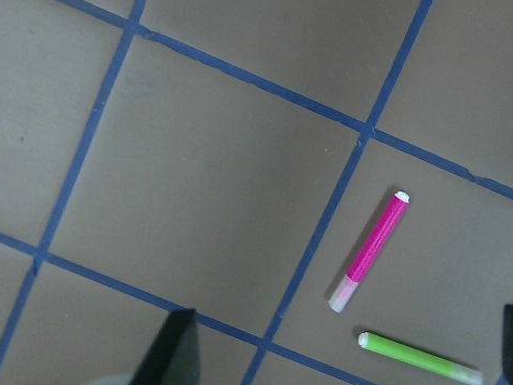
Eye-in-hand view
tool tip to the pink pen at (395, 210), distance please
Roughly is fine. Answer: 324 millimeters.
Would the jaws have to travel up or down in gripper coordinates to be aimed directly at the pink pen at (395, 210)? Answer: Down.
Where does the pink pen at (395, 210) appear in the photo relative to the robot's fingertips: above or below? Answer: Above.
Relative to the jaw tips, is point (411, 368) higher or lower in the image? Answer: Lower.
